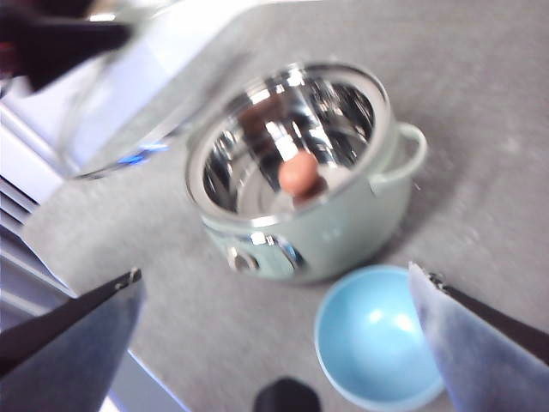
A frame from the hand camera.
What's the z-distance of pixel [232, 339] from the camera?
44.3 centimeters
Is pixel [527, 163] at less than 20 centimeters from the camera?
No
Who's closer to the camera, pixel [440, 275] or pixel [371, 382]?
Pixel [371, 382]
